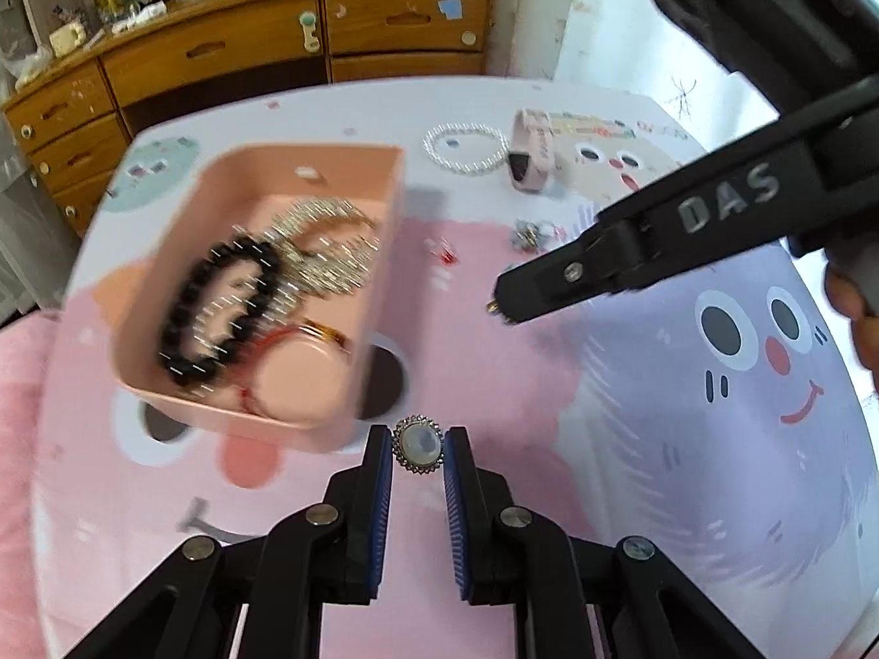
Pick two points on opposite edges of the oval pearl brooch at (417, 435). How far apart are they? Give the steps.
True span: about 2.0 cm
Opposite edges: (417, 415), (419, 474)
Span in pixels = sqrt((419 - 417)^2 + (474 - 415)^2) = 59 px
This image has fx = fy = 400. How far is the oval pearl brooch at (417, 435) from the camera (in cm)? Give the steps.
Depth = focal length * true span / span in pixels = 400 * 2.0 / 59 = 13.6 cm
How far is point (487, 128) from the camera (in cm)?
31.9
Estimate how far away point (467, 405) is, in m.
0.198
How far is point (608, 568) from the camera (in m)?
0.065
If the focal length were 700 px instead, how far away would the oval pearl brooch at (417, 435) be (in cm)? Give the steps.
Depth = focal length * true span / span in pixels = 700 * 2.0 / 59 = 23.7 cm
